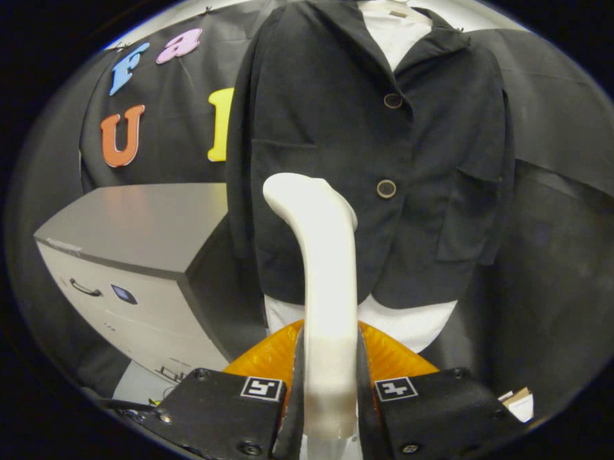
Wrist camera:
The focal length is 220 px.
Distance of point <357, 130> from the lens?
I'd say 21.7 centimeters.
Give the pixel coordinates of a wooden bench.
This image doesn't seem to have a wooden bench in it.
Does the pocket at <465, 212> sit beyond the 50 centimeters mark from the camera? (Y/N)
N.
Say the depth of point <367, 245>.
25.8 centimeters from the camera.
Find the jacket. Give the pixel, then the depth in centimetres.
<329, 151>, 22.7 centimeters
